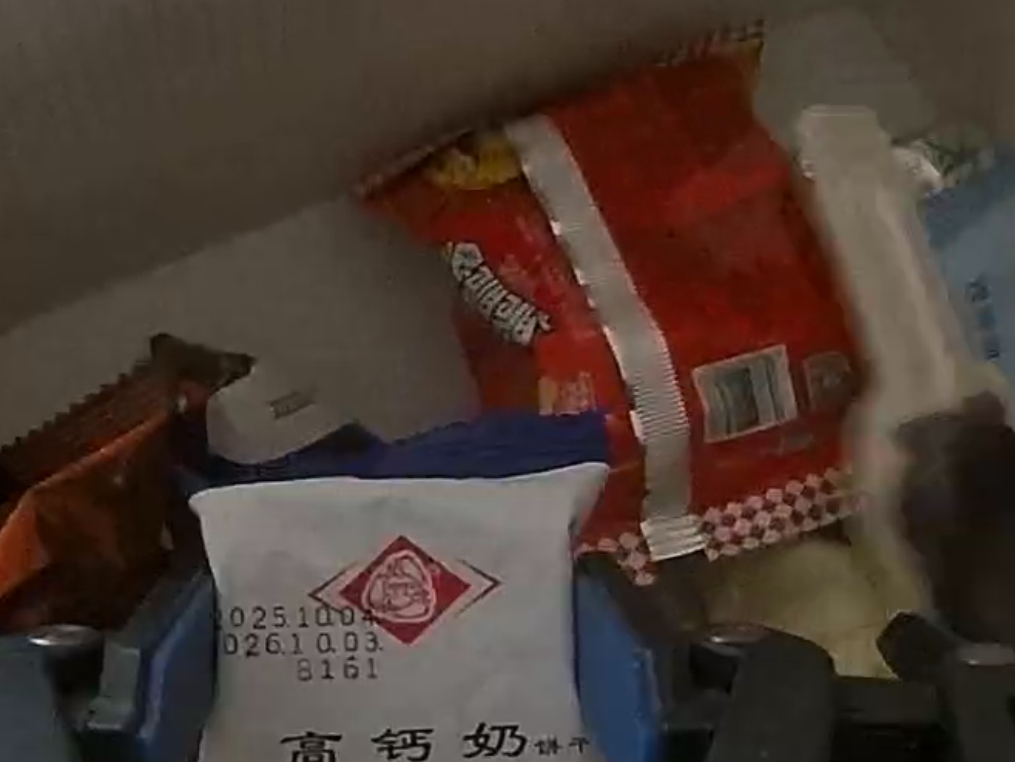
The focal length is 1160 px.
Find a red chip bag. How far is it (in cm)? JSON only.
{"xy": [634, 255], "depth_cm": 21.1}
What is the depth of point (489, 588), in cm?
14.5
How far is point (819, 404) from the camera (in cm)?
20.5
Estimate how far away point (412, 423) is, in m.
0.238
